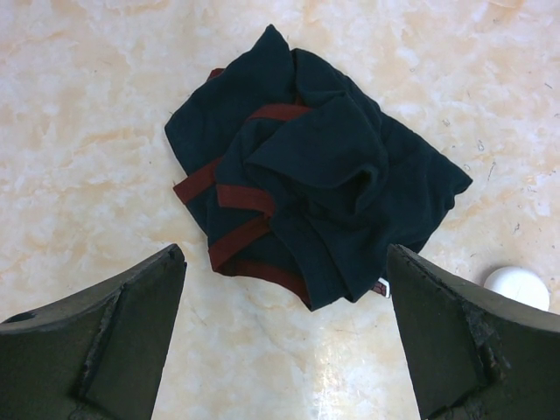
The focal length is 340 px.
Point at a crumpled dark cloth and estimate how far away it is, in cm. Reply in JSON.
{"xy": [315, 166], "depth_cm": 25.7}
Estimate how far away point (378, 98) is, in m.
0.331
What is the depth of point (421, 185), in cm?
27.5
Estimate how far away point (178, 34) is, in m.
0.355
